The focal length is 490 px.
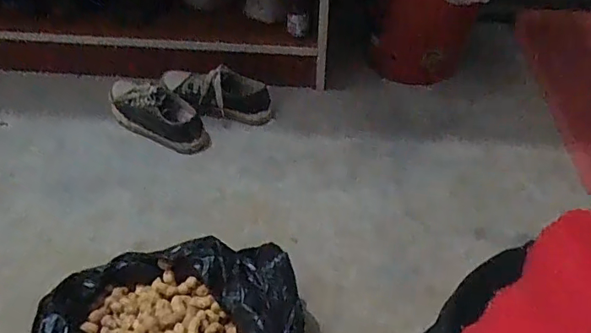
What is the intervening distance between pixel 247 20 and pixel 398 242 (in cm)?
50.2

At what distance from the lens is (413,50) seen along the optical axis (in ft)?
3.295

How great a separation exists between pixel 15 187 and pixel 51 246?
16.1cm

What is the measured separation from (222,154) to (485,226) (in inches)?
17.24

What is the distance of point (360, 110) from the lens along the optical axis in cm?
91.1

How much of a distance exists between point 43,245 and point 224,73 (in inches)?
15.93

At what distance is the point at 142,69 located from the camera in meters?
0.980

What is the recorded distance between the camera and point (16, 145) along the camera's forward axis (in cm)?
87.6

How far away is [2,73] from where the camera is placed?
3.234ft

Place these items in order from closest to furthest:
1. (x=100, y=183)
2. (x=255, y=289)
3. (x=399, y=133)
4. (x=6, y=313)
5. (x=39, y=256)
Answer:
(x=255, y=289), (x=6, y=313), (x=39, y=256), (x=100, y=183), (x=399, y=133)

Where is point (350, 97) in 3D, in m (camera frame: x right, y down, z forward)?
(0.104, -0.130, 0.925)

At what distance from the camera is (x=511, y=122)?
91.4cm

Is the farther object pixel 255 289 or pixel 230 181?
pixel 230 181

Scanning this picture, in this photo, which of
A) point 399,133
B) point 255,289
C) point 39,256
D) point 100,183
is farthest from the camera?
point 399,133

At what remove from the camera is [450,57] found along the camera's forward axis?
1007 millimetres

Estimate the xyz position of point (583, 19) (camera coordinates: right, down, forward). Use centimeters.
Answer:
(56.9, -28.9, 96.9)

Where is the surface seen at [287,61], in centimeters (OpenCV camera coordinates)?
(-1.5, -19.9, 93.1)

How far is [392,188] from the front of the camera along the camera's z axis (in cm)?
80.1

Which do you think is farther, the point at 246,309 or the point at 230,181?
the point at 230,181

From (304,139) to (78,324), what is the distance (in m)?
0.457

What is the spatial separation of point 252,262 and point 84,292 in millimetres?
219

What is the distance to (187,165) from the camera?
83.0 cm
